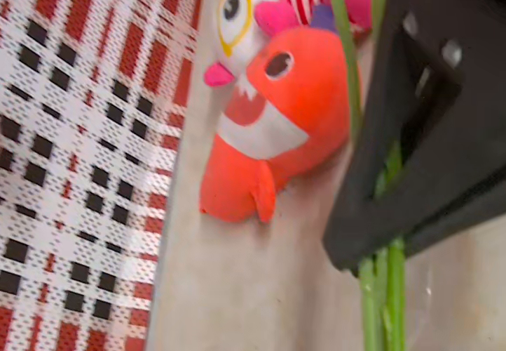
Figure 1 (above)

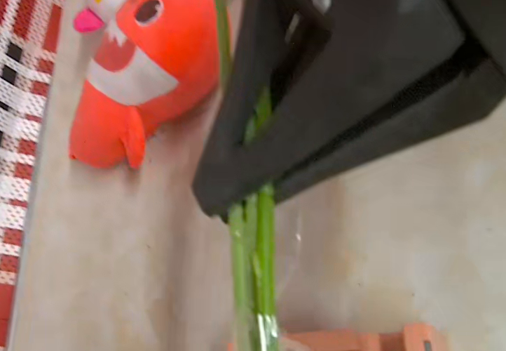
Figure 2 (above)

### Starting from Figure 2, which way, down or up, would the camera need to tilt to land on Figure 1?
up

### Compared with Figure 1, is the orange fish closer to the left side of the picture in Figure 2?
yes

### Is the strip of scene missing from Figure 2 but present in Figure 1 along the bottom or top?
top

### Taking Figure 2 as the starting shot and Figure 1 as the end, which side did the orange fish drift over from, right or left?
left

